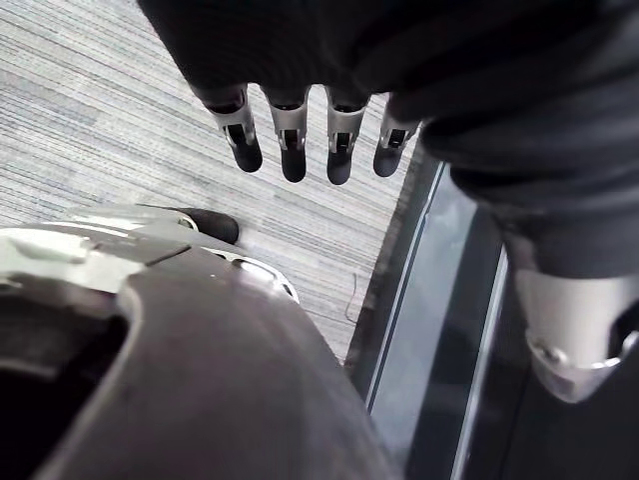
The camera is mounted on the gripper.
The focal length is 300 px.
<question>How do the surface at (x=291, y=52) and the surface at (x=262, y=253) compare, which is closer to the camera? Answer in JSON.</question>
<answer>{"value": "surface at (x=291, y=52)"}</answer>
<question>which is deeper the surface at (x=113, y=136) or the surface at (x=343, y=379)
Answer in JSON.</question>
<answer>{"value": "surface at (x=113, y=136)"}</answer>
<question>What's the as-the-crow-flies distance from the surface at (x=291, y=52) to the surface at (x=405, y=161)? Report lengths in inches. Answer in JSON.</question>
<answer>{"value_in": 25.8}</answer>
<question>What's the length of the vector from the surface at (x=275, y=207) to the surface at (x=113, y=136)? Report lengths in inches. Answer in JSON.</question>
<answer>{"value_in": 11.4}</answer>
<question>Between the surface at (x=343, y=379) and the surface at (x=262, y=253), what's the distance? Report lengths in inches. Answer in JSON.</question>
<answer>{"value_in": 19.8}</answer>
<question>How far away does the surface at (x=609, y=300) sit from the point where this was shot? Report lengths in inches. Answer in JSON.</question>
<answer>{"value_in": 3.0}</answer>
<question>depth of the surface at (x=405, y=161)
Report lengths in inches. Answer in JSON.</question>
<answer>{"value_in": 26.8}</answer>
